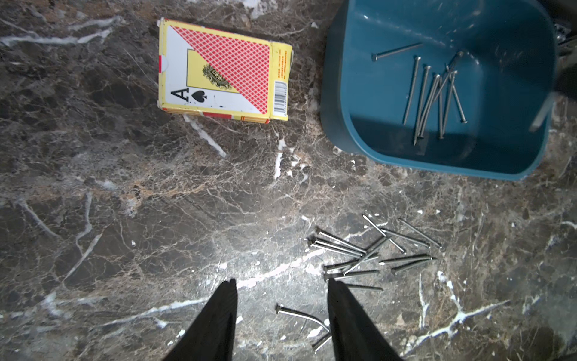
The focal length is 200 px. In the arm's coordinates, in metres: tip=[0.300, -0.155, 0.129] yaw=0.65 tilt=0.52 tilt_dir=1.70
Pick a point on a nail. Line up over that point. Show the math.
Nail: pixel (417, 58)
Where the gripper would land: (253, 226)
Gap right in the picture ≈ 0.192 m
Gap up in the picture ≈ 0.175 m
Picture right, in the arm's axes = (cos(yaw), sin(yaw)) = (cos(0.65), sin(0.65)) = (0.796, 0.605)
Picture up, in the arm's axes = (-sin(yaw), cos(yaw)) = (-0.605, 0.796)
Move = gap right × picture right + gap up × picture up = 0.192 × (0.796, 0.605) + 0.175 × (-0.605, 0.796) = (0.047, 0.255) m
New position = tip + move = (0.300, -0.155) + (0.047, 0.255) = (0.347, 0.100) m
Distance to move = √(0.047² + 0.255²) = 0.259 m
Lined up already (within 0.02 m)? 0.259 ≥ 0.02, so no
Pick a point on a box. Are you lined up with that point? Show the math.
Box: pixel (223, 73)
Where the gripper would land: (253, 226)
Gap right in the picture ≈ -0.027 m
Gap up in the picture ≈ 0.130 m
Picture right, in the arm's axes = (cos(yaw), sin(yaw)) = (cos(0.65), sin(0.65)) = (0.796, 0.605)
Picture up, in the arm's axes = (-sin(yaw), cos(yaw)) = (-0.605, 0.796)
Move = gap right × picture right + gap up × picture up = -0.027 × (0.796, 0.605) + 0.130 × (-0.605, 0.796) = (-0.100, 0.087) m
New position = tip + move = (0.300, -0.155) + (-0.100, 0.087) = (0.200, -0.068) m
Distance to move = √((-0.100)² + 0.087²) = 0.133 m
Lined up (within 0.02 m)? 0.133 ≥ 0.02, so no
